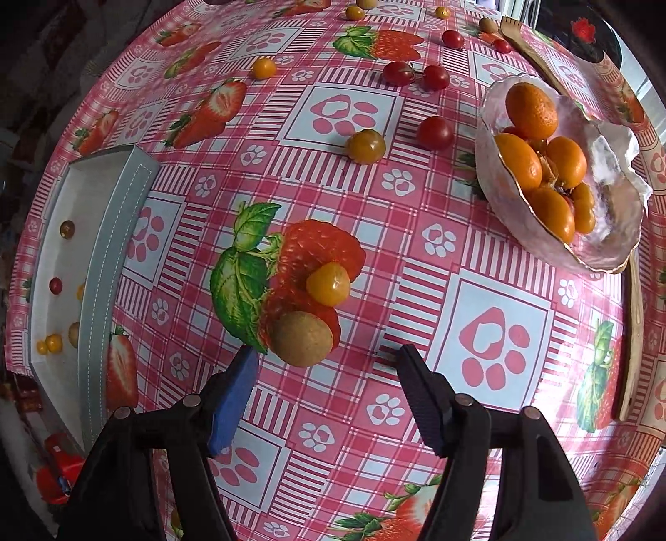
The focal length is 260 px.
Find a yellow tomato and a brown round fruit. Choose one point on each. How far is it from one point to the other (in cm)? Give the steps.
Yellow tomato: pixel (329, 286), depth ≈ 11.8 cm
Brown round fruit: pixel (301, 341), depth ≈ 11.0 cm
Difference in the image plane ≈ 2.7 cm
Depth difference = 11.8 - 11.0 = 0.8 cm
Total distance = √(difference in the image plane² + depth difference²) = √(2.7² + 0.8²) = 2.8 cm
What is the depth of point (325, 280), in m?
0.118
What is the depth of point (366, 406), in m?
0.122
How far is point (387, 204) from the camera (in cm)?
13.6
